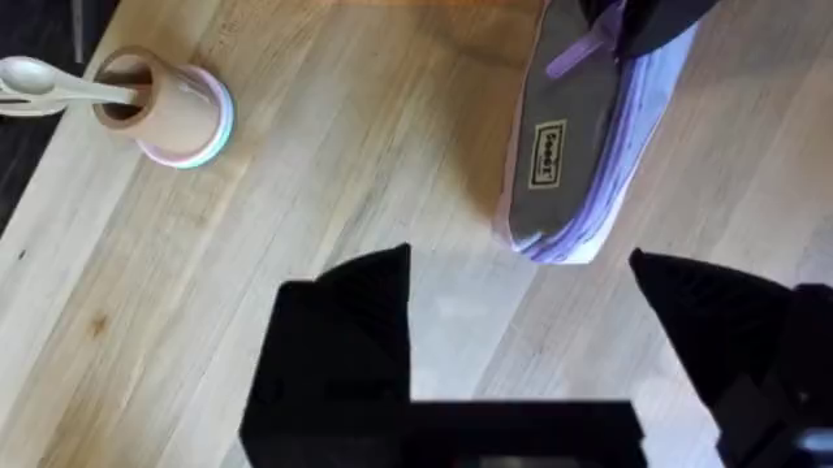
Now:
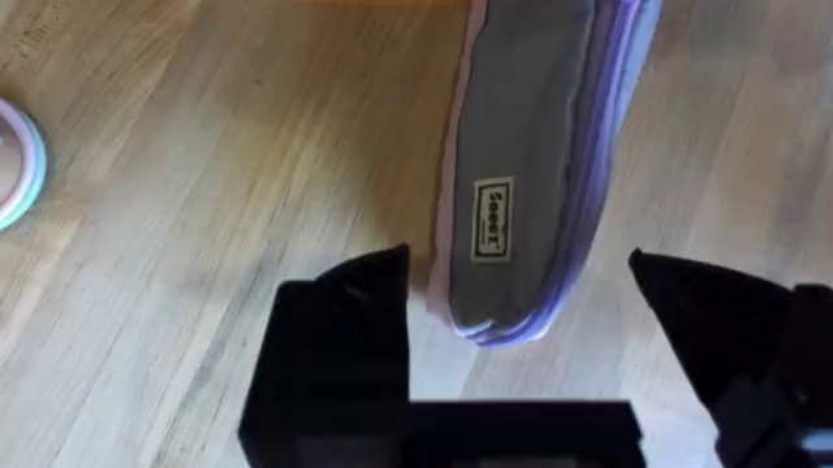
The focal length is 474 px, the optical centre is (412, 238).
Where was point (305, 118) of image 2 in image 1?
[408, 81]
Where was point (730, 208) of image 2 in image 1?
[799, 158]
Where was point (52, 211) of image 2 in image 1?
[235, 150]
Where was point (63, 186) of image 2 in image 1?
[242, 133]
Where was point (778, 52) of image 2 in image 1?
out of view
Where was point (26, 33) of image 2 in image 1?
[223, 26]
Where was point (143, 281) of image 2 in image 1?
[290, 201]
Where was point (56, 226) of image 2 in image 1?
[237, 161]
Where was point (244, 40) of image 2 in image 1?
[366, 22]
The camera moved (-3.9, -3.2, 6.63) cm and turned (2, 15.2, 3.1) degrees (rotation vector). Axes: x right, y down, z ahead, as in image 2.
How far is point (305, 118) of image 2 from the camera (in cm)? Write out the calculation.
Match in image 1: (408, 81)
Lens distortion: small
Corrected for the turn = (408, 81) rotated by (-2, -15.2, -3.1) degrees = (271, 97)
Shift in x = 271 − 305 = -34 px
Pixels from centre = 271 − 412 = -141 px
Depth = (focal length × move right − pixels from centre × move ahead) / shift = (474 × (-3.9) − (-141) × 6.63) / (-34) = (-1848.6 − (-934.83)) / (-34) = -913.77 / (-34) = 26.9 cm
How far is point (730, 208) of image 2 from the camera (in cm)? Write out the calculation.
Match in image 1: (799, 158)
Lens distortion: small
Corrected for the turn = (799, 158) rotated by (-2, -15.2, -3.1) degrees = (619, 171)
Shift in x = 619 − 730 = -111 px
Pixels from centre = 619 − 412 = 207 px
Depth = (focal length × move right − pixels from centre × move ahead) / shift = (474 × (-3.9) − 207 × 6.63) / (-111) = (-1848.6 − 1372.41) / (-111) = -3221.01 / (-111) = 29.0 cm
